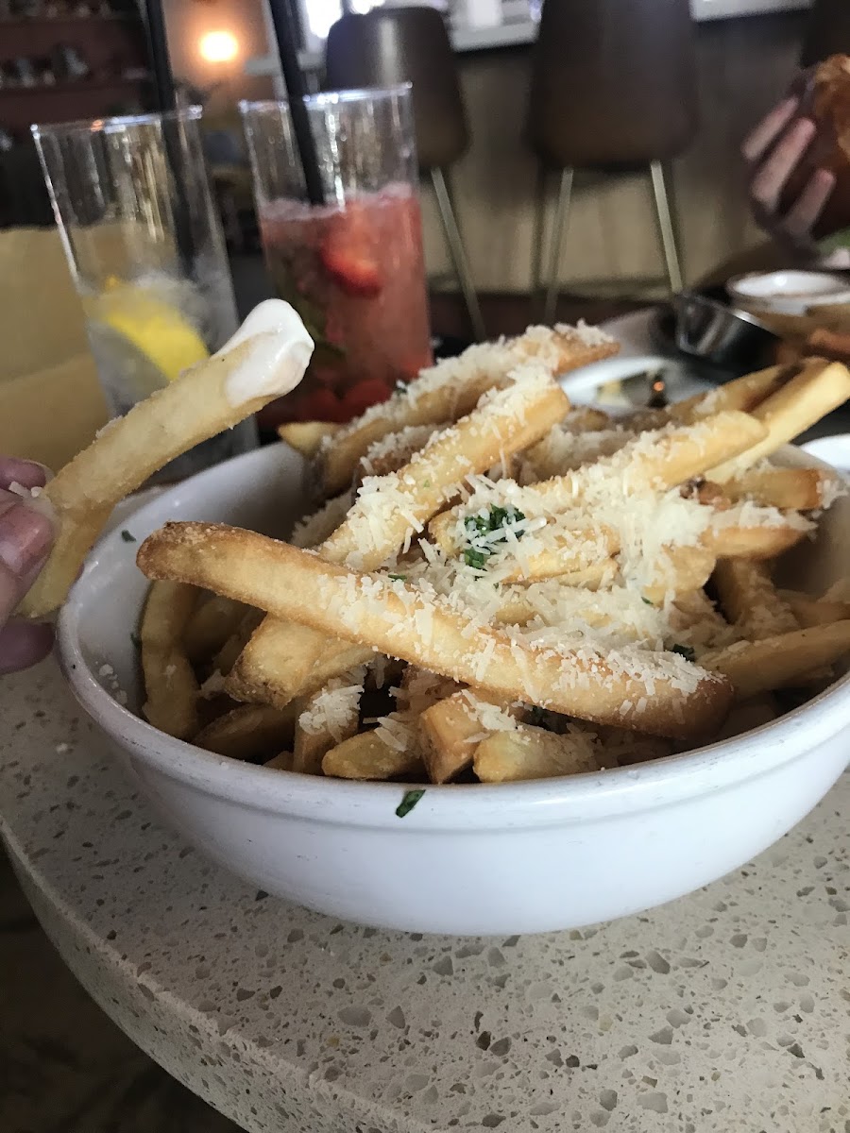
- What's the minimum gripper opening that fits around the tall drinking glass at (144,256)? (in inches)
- 2.3 inches.
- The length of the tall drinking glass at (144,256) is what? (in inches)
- 5.4 inches.
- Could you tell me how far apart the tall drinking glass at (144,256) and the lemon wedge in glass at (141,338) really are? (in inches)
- 1.5 inches.
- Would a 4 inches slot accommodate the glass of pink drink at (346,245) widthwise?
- Yes.
